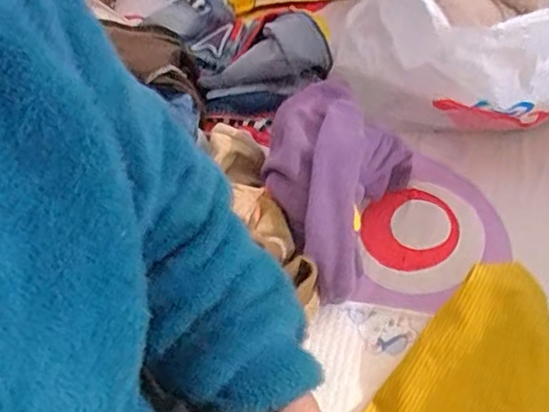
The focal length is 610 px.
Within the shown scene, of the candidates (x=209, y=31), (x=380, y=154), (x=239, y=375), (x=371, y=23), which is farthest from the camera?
(x=209, y=31)

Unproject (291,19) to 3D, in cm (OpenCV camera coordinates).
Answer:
(2.1, -22.6, 74.2)

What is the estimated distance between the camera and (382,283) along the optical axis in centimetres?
61.2

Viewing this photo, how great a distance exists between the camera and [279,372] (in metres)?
0.383

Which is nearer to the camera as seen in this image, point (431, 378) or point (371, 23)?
point (431, 378)

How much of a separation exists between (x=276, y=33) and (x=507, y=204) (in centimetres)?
33.7

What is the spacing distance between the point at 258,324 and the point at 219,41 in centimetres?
54.7

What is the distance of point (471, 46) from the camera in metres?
0.527

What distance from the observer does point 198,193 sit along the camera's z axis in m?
0.382

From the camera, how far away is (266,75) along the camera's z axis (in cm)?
76.8

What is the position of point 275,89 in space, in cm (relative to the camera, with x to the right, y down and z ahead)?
(0.1, -14.6, 77.0)

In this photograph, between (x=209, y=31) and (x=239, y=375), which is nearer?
(x=239, y=375)

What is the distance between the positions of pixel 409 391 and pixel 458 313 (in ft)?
0.251

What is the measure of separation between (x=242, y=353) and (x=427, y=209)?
351 millimetres

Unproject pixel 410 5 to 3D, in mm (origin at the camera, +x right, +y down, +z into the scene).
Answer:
(128, -189, 578)

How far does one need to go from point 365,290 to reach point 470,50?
245 millimetres

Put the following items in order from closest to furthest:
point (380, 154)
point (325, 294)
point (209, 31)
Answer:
point (325, 294) < point (380, 154) < point (209, 31)

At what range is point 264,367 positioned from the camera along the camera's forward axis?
0.380 meters

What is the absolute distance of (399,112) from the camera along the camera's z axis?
72.9 centimetres

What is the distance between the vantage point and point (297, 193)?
570mm

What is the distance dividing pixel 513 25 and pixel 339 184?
194 mm

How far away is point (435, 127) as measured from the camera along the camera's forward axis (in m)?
0.713

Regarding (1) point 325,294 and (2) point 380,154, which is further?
(2) point 380,154
